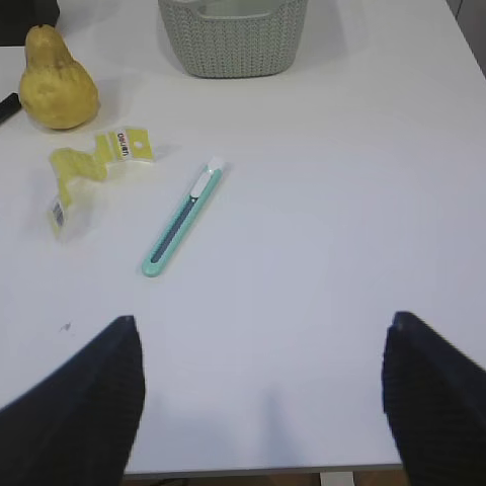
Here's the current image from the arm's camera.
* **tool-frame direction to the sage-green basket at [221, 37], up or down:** Up.
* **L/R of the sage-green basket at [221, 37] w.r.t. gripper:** Left.
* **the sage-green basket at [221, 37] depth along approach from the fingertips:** 0.411 metres.
